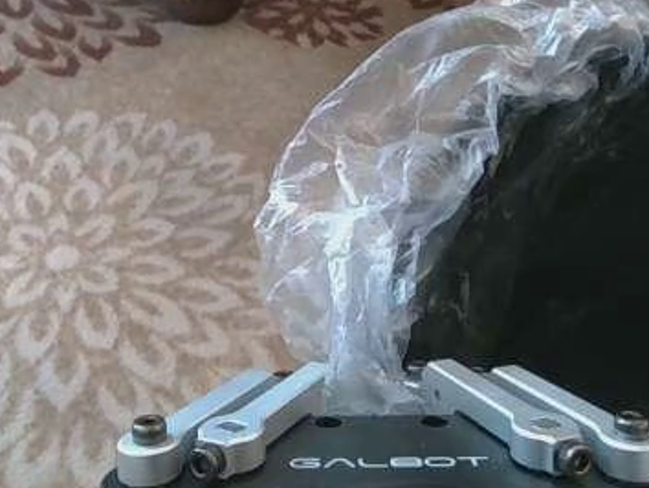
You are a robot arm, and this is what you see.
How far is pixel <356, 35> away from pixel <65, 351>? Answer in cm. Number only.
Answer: 62.6
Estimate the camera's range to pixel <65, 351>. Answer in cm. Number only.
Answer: 61.8
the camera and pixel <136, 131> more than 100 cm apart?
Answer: No
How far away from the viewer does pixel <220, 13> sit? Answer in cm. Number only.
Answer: 98.5
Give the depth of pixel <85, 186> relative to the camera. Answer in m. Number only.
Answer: 0.752
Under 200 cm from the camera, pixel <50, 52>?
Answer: Yes
